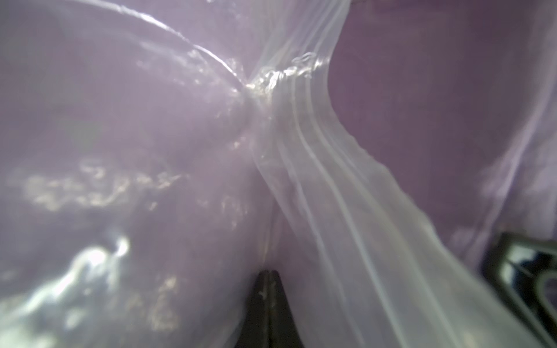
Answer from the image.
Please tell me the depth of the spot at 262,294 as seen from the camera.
3.0 inches

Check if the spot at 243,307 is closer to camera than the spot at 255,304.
no

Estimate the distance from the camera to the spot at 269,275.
3.5 inches

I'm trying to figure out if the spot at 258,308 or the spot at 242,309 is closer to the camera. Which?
the spot at 258,308

